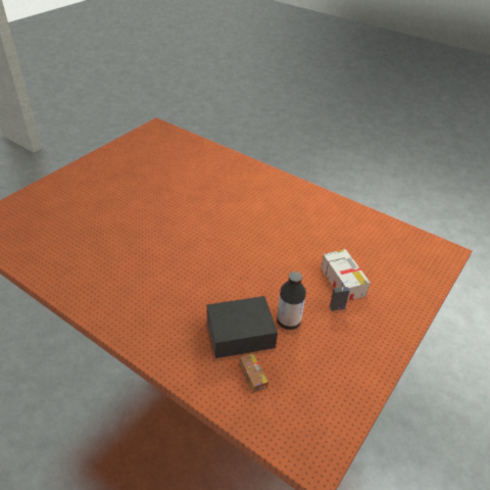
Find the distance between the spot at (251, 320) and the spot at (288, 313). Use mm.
88 mm.

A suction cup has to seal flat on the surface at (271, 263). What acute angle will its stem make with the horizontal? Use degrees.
90°.

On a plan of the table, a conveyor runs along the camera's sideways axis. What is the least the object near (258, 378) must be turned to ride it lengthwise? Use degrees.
67°.

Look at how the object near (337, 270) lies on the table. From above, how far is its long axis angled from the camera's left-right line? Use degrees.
70°.

